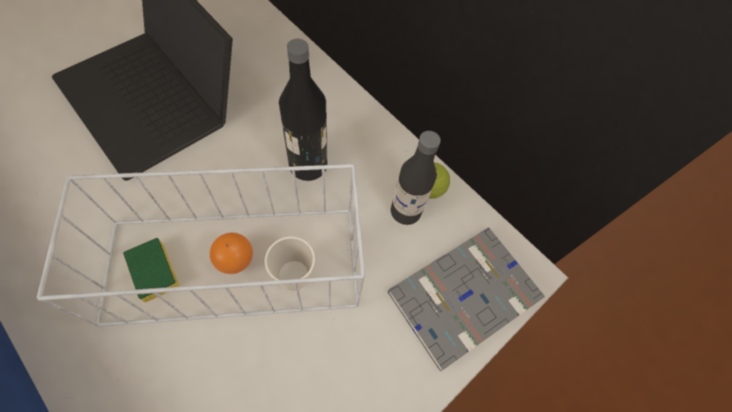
the spot at pixel [111, 133] camera distance (mm):
859
the spot at pixel [24, 120] → the spot at pixel [530, 284] length (mm):
1017
distant one of the laptop seen at [154, 87], the book seen at [464, 297]:
laptop
sensor-to-sponge seen at [150, 268] distance (mm):
728
less depth (the bottle seen at [303, 114] vs the spot at pixel [535, 321]):
bottle seen at [303, 114]
distance the book seen at [464, 297] to the laptop seen at [154, 87] (mm):
748
the spot at pixel [714, 160]-the spot at pixel [530, 284] closer to camera:
spot at pixel [530, 284]
true distance the spot at pixel [111, 133] to the bottle seen at [303, 114] (mm):
436
